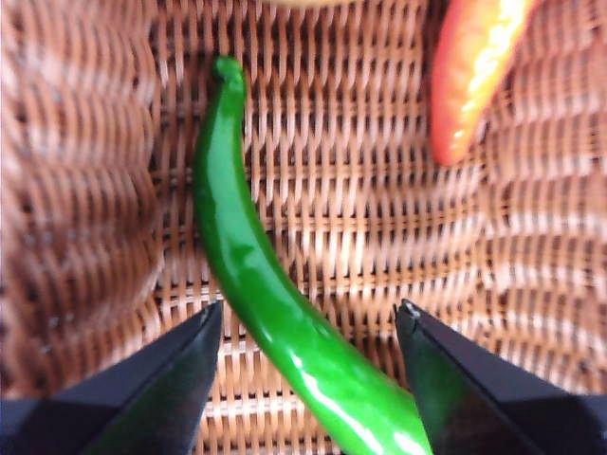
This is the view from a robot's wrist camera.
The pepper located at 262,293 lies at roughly 5 inches from the camera.
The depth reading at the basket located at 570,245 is 6 inches.
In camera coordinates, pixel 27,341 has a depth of 4 inches.
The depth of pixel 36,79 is 4 inches.
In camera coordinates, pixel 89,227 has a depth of 5 inches.
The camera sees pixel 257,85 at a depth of 6 inches.
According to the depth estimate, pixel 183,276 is 6 inches from the camera.
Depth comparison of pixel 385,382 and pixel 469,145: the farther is pixel 469,145.
